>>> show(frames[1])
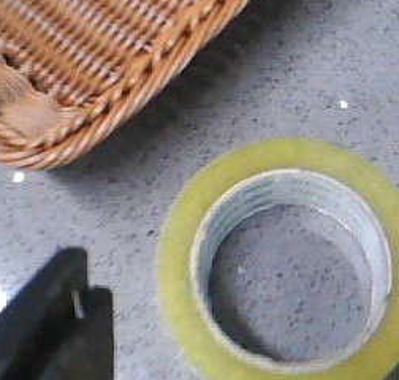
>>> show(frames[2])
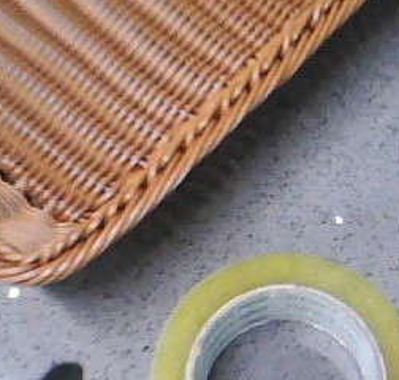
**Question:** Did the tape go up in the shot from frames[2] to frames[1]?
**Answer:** yes

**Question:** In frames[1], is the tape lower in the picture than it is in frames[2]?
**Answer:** no

